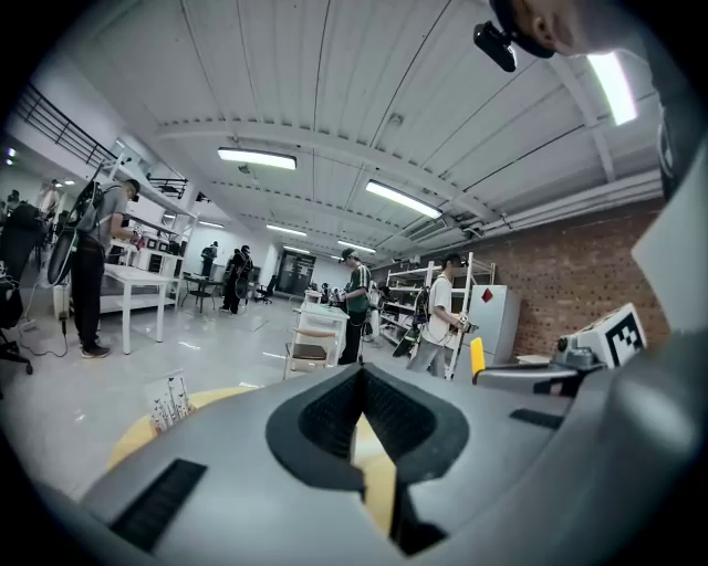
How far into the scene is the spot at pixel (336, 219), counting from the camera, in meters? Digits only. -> 4.203
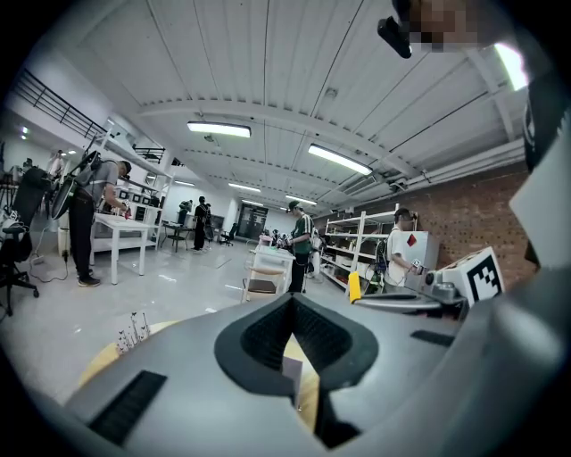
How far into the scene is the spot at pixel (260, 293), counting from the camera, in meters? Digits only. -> 1.392
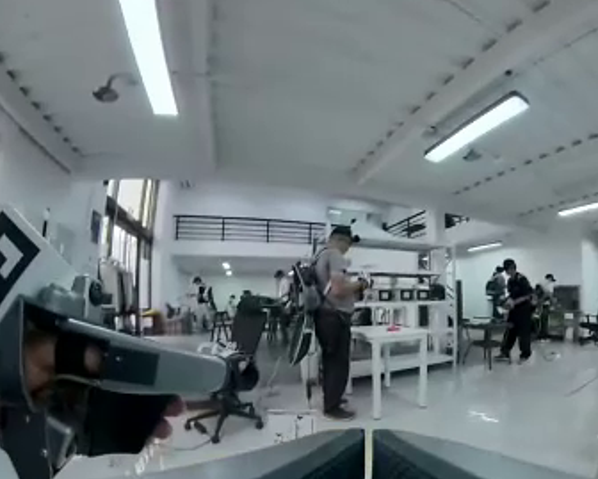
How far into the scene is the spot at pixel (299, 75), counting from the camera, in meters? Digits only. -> 2.312
